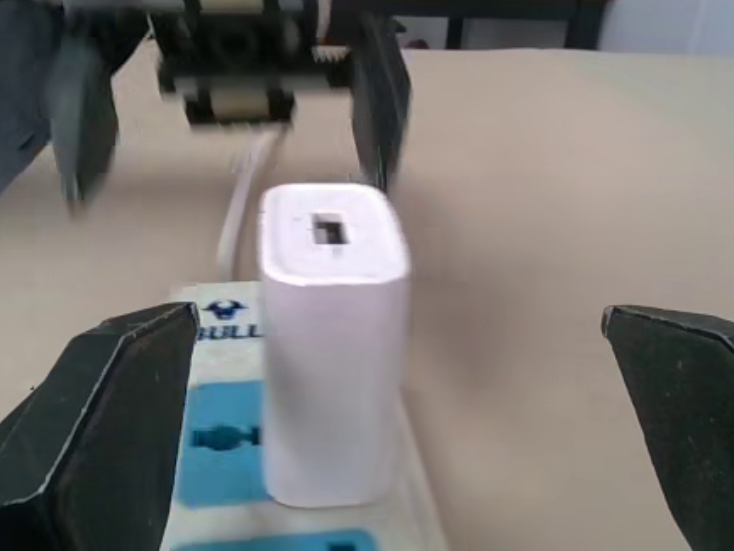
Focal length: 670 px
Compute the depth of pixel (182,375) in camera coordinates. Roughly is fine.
Approximately 0.10 m.
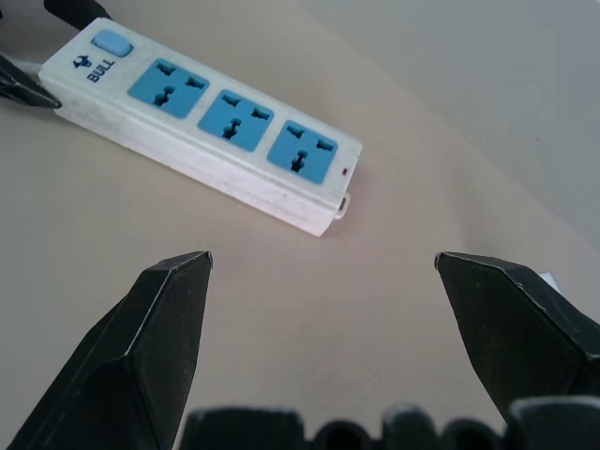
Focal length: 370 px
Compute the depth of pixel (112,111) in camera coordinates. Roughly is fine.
Approximately 0.20 m.
